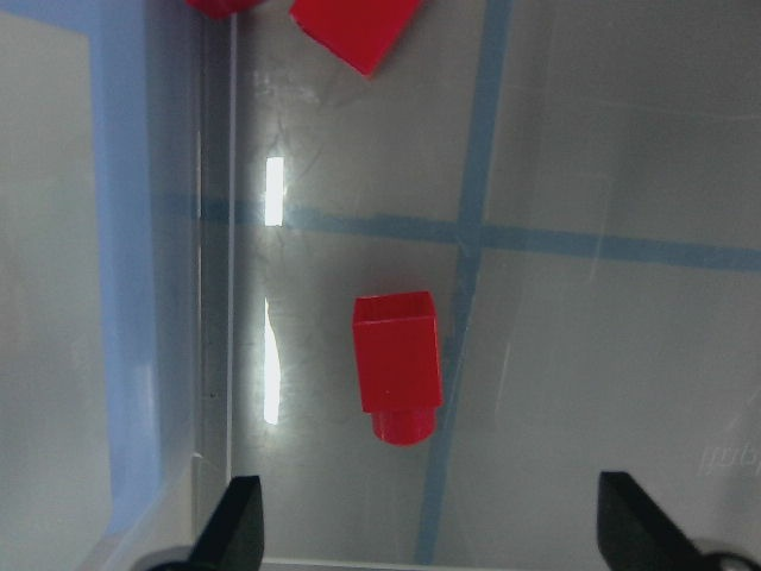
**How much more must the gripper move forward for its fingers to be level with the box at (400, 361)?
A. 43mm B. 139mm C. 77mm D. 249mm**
A

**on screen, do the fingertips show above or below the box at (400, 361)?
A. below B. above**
A

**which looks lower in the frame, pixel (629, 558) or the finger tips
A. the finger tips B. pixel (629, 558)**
B

